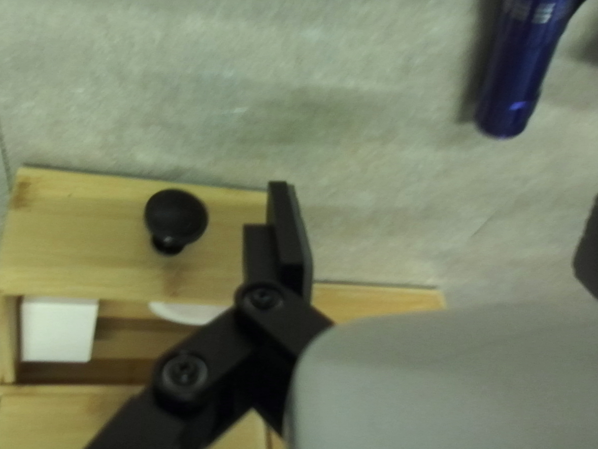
**Question:** With x increasing rightward in the image, would sorting the list [the knob at pixel [174, 212], the white block at pixel [59, 318]] by descending x leave it unchanged?
**Answer:** yes

**Question:** Which horizontal direction in the camera image points from the white block at pixel [59, 318] toward the knob at pixel [174, 212]: left or right?
**Answer:** right

**Question:** Suppose the picture is drawn on a screen starting at its bottom row. Which shows up first, the knob at pixel [174, 212] or the white block at pixel [59, 318]?
**Answer:** the white block

**Question:** If the photo were read like a map with north at the top, which of the knob at pixel [174, 212] or the white block at pixel [59, 318] would be further north?
**Answer:** the knob

